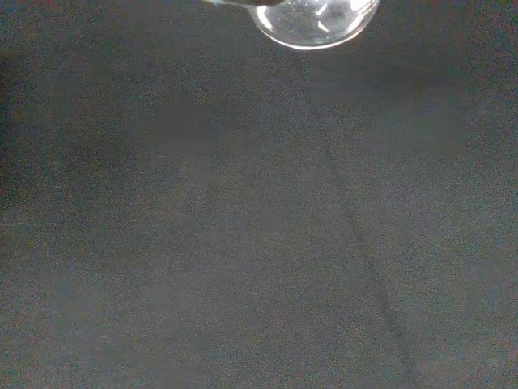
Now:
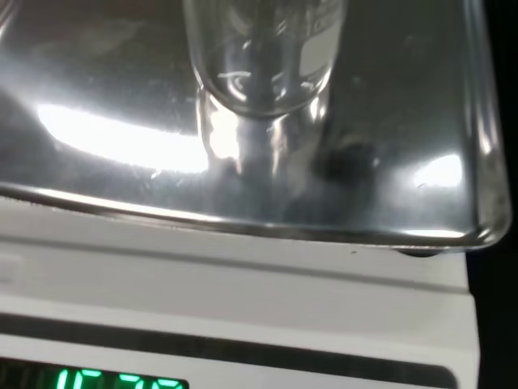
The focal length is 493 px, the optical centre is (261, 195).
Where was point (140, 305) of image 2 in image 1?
out of view
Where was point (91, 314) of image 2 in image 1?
out of view
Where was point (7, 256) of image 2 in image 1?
out of view
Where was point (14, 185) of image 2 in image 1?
out of view
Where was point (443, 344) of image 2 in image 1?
out of view
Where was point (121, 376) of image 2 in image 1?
out of view
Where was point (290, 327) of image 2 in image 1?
out of view
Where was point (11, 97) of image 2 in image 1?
out of view
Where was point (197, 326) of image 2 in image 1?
out of view
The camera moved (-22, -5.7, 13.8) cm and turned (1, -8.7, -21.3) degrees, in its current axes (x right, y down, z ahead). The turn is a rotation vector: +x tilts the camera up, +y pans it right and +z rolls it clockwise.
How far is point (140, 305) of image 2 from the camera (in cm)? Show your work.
Same point in image 1: out of view, so can't triangulate
Depth by eye ≈ 15.1 cm
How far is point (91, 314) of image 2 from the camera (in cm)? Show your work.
Same point in image 1: out of view, so can't triangulate
Depth by eye ≈ 15.0 cm
